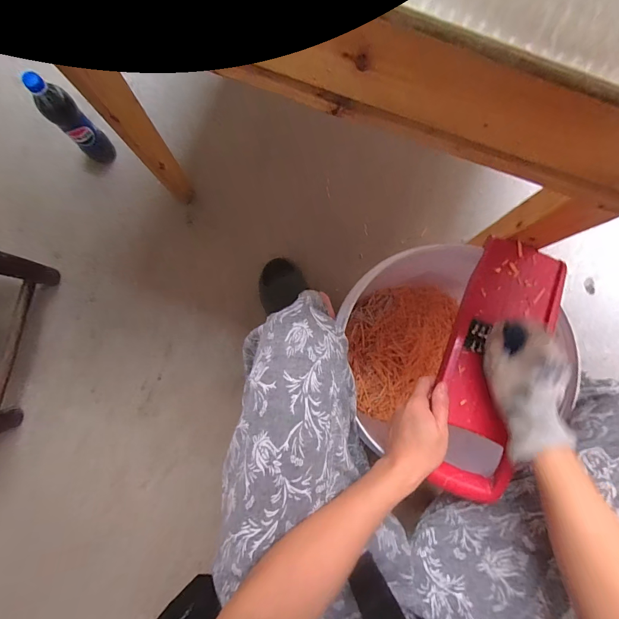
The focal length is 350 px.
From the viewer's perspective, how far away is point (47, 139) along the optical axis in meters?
0.792

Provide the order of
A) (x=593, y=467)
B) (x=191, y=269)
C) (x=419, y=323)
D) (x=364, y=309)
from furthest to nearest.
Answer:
1. (x=191, y=269)
2. (x=364, y=309)
3. (x=419, y=323)
4. (x=593, y=467)

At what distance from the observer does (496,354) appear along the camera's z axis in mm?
371

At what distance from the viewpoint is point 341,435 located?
36.6cm

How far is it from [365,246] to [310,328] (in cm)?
48.7

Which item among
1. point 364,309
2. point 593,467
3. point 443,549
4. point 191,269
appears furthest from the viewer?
point 191,269

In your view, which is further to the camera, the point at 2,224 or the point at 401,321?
the point at 2,224

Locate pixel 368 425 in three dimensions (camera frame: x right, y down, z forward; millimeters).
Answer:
(118, 232, 699)

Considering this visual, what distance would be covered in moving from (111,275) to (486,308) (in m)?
0.738

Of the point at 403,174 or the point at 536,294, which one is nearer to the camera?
the point at 536,294

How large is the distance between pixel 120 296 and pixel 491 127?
2.454 ft

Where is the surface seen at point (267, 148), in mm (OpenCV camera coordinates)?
(-96, -367, 793)

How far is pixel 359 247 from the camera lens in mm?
791

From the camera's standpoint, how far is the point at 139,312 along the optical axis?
29.76 inches

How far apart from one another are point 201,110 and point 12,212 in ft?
1.572

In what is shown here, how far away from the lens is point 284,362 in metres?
0.342

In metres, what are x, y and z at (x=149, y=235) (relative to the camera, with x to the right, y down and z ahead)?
(-0.353, -0.164, 0.768)

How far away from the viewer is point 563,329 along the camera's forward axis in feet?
1.451

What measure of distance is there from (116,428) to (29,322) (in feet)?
0.924

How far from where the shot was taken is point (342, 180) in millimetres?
784

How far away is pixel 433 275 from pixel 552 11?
473 mm

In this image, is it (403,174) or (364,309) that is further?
(403,174)

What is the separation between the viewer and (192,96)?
2.580ft
